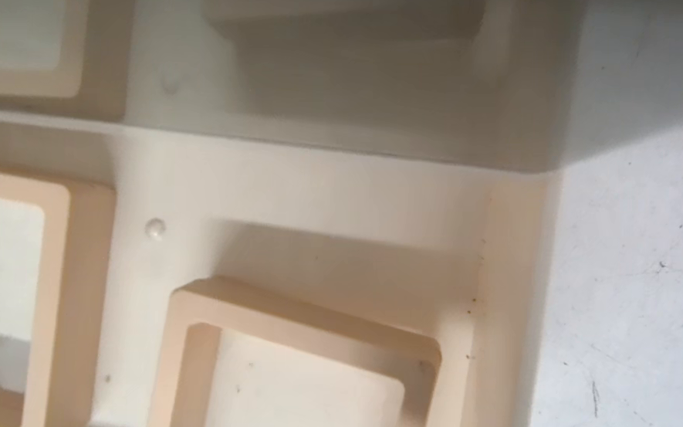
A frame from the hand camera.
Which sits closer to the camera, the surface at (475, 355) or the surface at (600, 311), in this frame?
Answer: It's the surface at (475, 355).
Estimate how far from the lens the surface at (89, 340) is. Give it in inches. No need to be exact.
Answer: Depth: 6 in.
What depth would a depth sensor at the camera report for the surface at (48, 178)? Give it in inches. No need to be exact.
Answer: 6 in from the camera.
